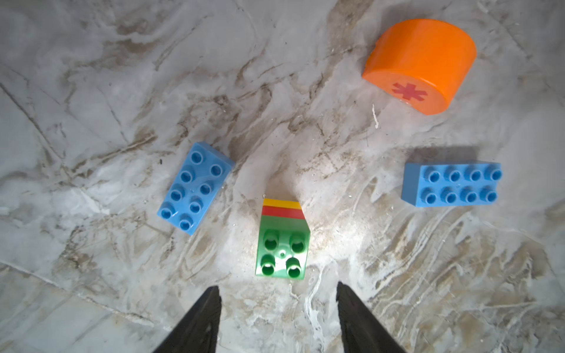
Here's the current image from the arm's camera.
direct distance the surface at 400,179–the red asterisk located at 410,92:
7 centimetres
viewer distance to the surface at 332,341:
21 centimetres
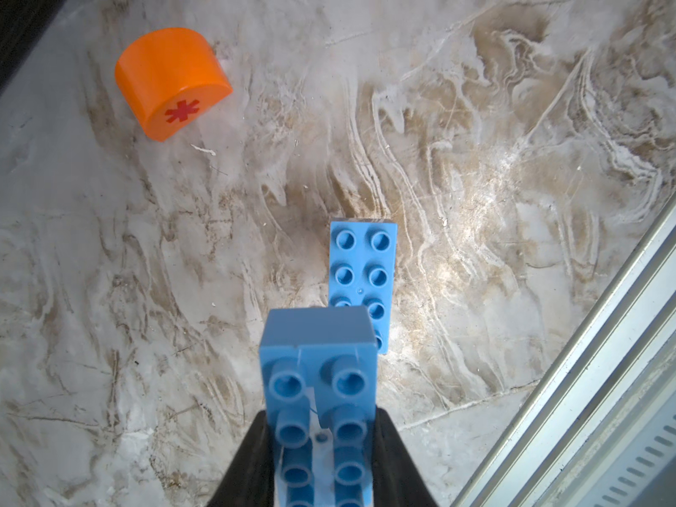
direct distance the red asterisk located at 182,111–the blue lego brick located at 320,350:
18 centimetres
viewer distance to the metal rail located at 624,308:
22 centimetres
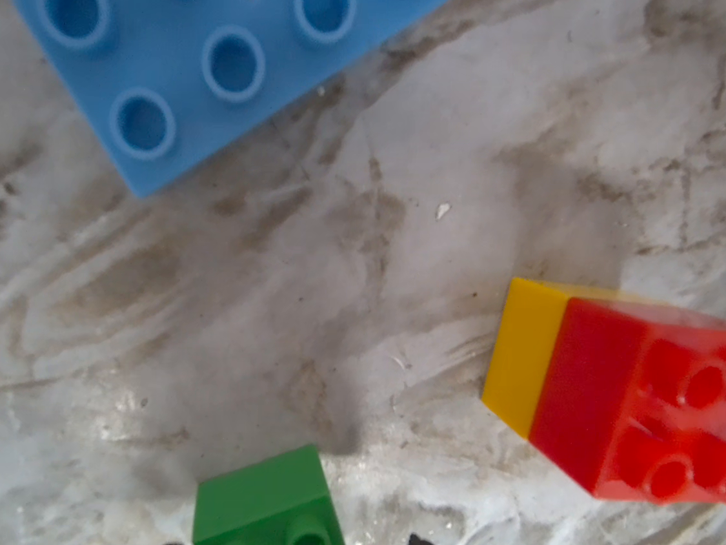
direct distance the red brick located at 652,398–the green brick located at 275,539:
8 centimetres
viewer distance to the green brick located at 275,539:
9 centimetres
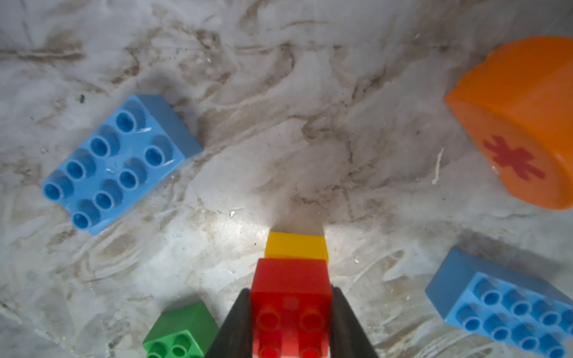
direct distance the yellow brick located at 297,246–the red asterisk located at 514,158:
10 centimetres
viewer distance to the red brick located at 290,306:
8 centimetres
